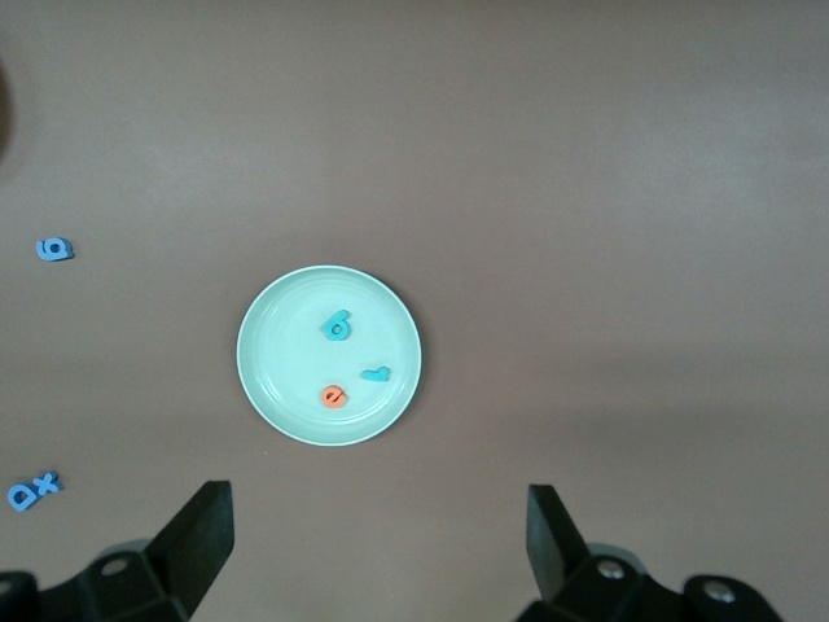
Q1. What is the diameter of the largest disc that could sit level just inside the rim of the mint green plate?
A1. 188 millimetres.

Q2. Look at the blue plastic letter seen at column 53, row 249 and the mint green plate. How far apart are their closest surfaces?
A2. 206 millimetres.

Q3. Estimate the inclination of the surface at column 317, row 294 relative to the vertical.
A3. 81 degrees.

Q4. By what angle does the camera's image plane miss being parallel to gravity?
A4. 82 degrees.

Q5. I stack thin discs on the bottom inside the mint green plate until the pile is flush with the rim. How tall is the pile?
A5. 19 millimetres.

